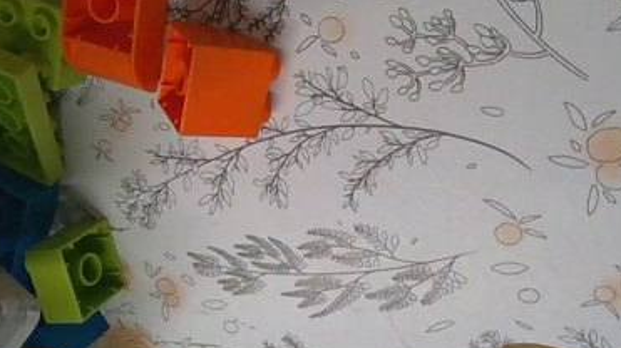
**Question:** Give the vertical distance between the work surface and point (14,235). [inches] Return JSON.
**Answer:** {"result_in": 0.8}

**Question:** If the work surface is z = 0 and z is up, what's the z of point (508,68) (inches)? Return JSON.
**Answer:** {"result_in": 0.0}

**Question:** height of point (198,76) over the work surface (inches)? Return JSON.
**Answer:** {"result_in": 1.2}

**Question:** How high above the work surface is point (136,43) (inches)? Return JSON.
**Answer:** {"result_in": 0.9}

